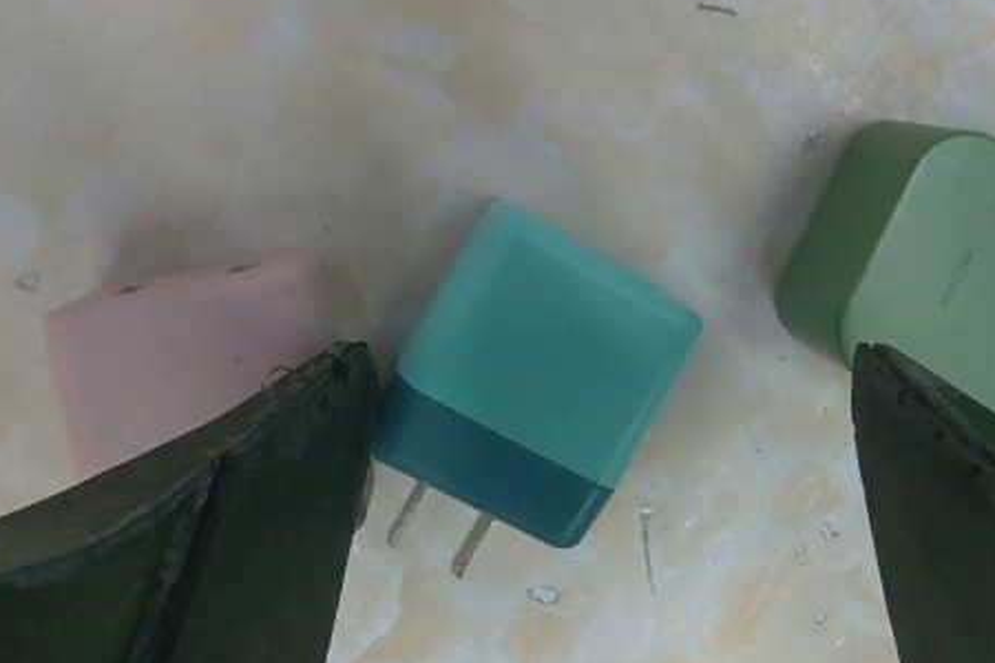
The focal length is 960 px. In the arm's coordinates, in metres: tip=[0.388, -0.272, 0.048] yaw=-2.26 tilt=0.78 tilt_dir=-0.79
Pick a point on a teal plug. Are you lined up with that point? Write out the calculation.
Teal plug: at (547, 348)
Spot straight below the gripper: (610, 366)
Offset right in the image ≈ -0.010 m
Offset up in the image ≈ 0.004 m
Image right, in the arm's axes = (cos(yaw), sin(yaw)) = (cos(-2.26), sin(-2.26)) = (-0.636, -0.772)
Image up, in the arm's axes = (-sin(yaw), cos(yaw)) = (0.772, -0.636)
Move = offset right × image right + offset up × image up = -0.010 × (-0.636, -0.772) + 0.004 × (0.772, -0.636) = (0.009, 0.005) m
New position = tip + move = (0.388, -0.272) + (0.009, 0.005) = (0.397, -0.267) m
Length of the move = √(0.009² + 0.005²) = 0.010 m
Lined up (within 0.02 m)? 0.010 < 0.02, so yes
